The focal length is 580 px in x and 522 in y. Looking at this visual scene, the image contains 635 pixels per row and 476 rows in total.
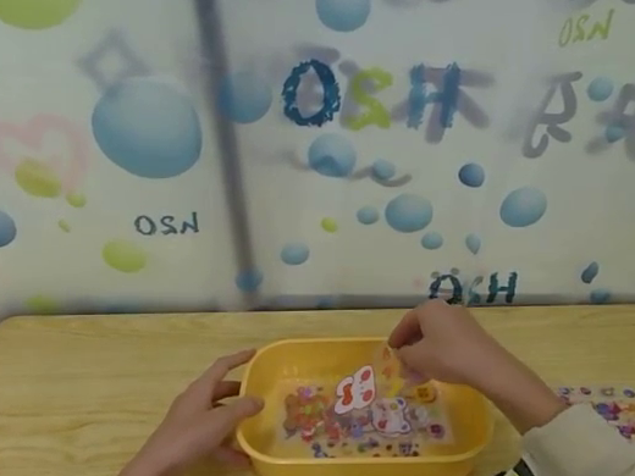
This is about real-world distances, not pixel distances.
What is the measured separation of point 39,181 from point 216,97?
0.246 metres

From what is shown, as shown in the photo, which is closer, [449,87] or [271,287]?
[449,87]

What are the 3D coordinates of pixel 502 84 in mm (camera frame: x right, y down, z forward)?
(203, -187, 620)

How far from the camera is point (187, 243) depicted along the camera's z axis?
0.729 metres

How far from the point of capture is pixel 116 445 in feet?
2.023

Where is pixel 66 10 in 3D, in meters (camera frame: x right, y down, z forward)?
(-0.246, -0.247, 0.556)

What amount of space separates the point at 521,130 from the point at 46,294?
0.636 meters

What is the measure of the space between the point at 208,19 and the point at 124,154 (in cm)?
19.8

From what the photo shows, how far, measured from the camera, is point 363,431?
2.024ft

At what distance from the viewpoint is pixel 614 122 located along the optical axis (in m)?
0.648

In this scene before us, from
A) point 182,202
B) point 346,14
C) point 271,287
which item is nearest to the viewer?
point 346,14

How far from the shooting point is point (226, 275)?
0.763m

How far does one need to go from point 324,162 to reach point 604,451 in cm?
43.3

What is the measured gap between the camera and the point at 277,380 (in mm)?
654

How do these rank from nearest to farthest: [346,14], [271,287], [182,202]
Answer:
[346,14]
[182,202]
[271,287]

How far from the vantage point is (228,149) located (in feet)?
2.169

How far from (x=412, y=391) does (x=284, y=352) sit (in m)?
0.152

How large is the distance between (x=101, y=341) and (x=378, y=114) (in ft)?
1.540

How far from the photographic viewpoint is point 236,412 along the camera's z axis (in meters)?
0.553

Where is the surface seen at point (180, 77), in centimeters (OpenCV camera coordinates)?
(-14.3, -18.5, 59.4)

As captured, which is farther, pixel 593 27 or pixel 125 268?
pixel 125 268

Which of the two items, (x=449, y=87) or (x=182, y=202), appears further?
(x=182, y=202)

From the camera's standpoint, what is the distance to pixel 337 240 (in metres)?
0.752
